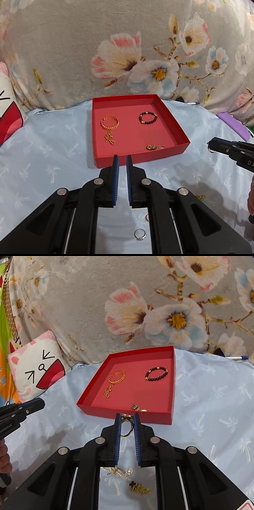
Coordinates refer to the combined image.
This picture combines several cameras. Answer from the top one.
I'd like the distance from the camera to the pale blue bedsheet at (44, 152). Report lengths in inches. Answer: 10.7 in.
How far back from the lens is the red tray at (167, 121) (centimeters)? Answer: It's about 38.7 cm away.
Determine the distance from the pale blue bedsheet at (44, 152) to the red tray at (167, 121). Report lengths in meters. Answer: Looks like 0.394 m.
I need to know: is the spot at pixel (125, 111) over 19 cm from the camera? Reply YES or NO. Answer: YES
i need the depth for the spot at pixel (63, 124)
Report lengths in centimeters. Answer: About 36.3 cm.
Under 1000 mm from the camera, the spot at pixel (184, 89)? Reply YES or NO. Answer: YES
